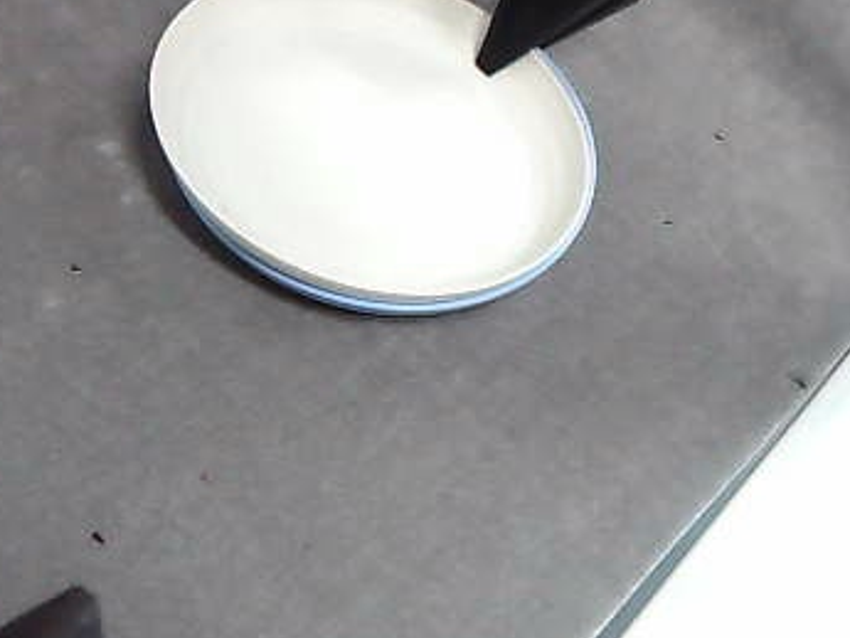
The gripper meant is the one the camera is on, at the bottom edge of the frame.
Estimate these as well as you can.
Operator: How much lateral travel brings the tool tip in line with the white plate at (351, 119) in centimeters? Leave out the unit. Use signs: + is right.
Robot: -7.1
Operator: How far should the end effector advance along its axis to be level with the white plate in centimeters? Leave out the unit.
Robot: 44.1
